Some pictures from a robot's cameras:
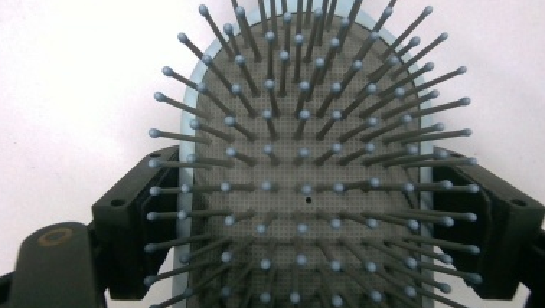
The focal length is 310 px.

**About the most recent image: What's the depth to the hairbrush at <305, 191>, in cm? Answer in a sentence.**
The depth of the hairbrush at <305, 191> is 7.8 centimetres.

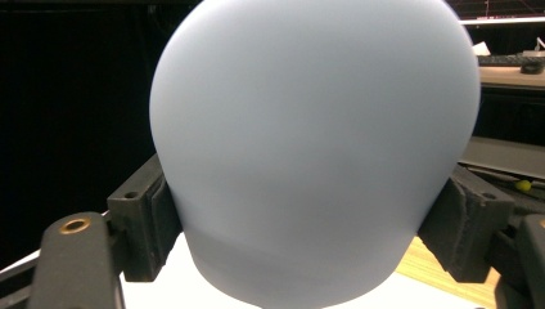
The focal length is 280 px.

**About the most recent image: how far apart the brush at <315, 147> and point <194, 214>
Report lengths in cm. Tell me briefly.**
Straight-line distance, the brush at <315, 147> to point <194, 214>: 3.9 centimetres.

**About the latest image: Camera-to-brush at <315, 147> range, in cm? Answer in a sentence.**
As far as I can tell, the brush at <315, 147> is 6.1 centimetres from the camera.

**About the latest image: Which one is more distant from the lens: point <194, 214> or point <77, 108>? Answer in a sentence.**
Between point <194, 214> and point <77, 108>, the one lying at greater depth is point <77, 108>.

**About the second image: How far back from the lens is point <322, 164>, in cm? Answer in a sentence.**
Point <322, 164> sits 6.2 centimetres from the camera.

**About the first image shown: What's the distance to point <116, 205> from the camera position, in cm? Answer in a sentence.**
The distance from the camera to point <116, 205> is 6.5 centimetres.

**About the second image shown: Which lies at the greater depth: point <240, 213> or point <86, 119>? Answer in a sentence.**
Given point <240, 213> and point <86, 119>, the farther one from the lens is point <86, 119>.

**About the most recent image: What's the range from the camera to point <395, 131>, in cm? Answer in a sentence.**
The camera is separated from point <395, 131> by 5.9 centimetres.

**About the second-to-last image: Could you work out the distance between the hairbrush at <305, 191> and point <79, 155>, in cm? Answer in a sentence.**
In the real scene, the hairbrush at <305, 191> and point <79, 155> are separated by 10.6 centimetres, point to point.

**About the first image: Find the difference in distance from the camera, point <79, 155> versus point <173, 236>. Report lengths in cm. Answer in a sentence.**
Seen from the camera, point <79, 155> lies further off than point <173, 236> by about 5.4 centimetres.

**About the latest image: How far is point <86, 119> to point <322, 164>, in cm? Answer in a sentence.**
The vector from point <86, 119> to point <322, 164> has a length of 120.0 centimetres.

